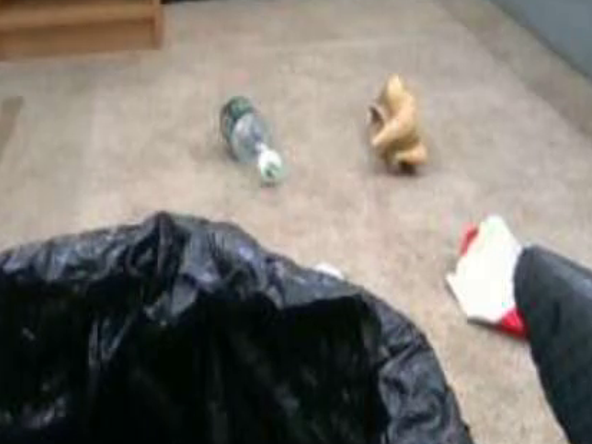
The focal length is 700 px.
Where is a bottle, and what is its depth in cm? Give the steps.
Pixel: (242, 126)
Endpoints: (227, 102), (275, 184)
Span in the image = sqrt((275 - 227)^2 + (184 - 102)^2) = 95 px
Physical span: about 14.7 cm
Distance = focal length * physical span / span in the image = 700 * 14.7 / 95 = 108.3 cm
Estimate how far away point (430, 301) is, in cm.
82.2
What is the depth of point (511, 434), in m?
0.66
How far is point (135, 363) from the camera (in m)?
0.35
